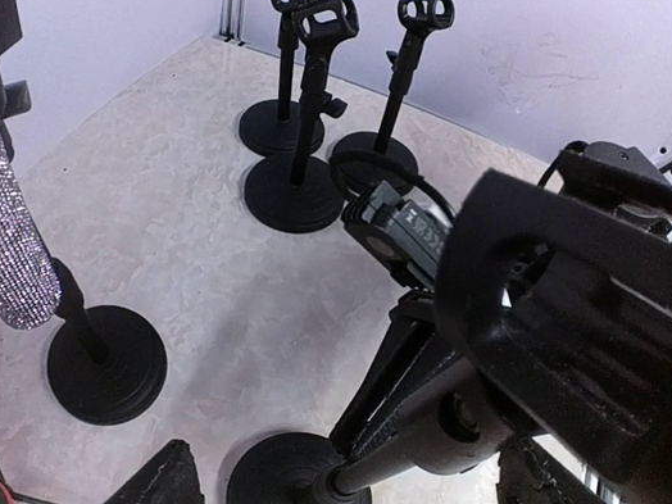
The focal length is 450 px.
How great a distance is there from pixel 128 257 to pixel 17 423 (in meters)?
0.20

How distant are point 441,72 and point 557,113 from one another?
207 mm

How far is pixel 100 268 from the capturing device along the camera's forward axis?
41.0 centimetres

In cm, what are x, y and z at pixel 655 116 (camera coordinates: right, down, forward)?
(52.2, -21.8, 58.8)

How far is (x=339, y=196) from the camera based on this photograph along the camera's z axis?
1.677 ft

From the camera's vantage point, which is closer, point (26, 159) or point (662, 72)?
point (26, 159)

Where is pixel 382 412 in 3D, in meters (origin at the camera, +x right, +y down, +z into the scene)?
(0.022, 0.077, 0.207)

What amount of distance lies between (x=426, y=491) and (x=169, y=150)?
0.47 m

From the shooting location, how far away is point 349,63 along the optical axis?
756 mm

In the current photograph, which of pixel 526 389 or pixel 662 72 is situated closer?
pixel 526 389

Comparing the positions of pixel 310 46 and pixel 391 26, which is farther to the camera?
pixel 391 26

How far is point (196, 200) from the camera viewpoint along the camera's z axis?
1.591 ft

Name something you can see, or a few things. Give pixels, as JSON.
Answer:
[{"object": "black microphone", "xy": [573, 353]}]

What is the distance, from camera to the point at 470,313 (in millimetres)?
79

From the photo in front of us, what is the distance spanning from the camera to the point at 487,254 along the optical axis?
0.07 metres

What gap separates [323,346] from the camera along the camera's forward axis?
16.11 inches

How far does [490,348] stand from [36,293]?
188 millimetres

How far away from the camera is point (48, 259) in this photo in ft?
0.59
